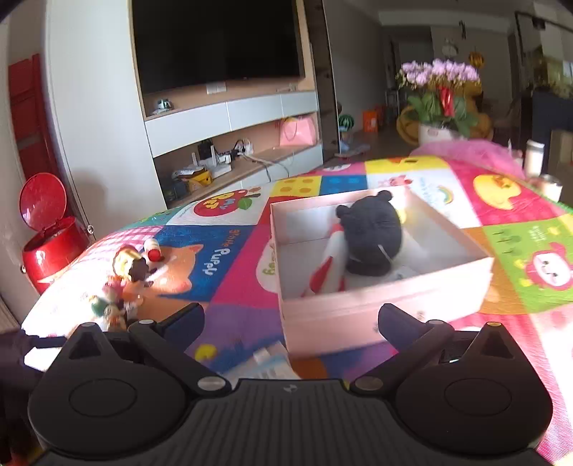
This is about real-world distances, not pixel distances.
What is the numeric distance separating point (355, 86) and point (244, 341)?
428.2 centimetres

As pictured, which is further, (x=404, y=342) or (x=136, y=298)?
(x=136, y=298)

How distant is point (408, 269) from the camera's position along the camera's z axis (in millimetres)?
289

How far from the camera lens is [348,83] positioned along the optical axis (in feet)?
11.031

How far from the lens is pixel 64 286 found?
35.3cm

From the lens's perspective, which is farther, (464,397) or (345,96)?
(345,96)

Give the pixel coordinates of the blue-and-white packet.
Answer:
(267,362)

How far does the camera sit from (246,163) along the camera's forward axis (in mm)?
1906

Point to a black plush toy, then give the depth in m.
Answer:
(371,233), 0.289 m

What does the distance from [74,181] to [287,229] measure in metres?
1.081

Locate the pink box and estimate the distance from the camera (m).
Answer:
[346,326], 0.202 m

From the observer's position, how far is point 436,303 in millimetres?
208

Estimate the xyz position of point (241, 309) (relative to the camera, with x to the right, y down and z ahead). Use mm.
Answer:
(-54, 74, 283)

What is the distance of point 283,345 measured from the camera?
234 millimetres

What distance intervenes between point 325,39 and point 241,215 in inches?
104.87

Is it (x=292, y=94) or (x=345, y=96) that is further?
(x=345, y=96)

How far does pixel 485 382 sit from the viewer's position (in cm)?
4.6

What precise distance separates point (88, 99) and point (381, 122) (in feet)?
14.453

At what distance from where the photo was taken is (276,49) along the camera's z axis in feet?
5.816

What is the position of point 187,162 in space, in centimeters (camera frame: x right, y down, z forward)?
(-69.0, -53.3, 164.4)
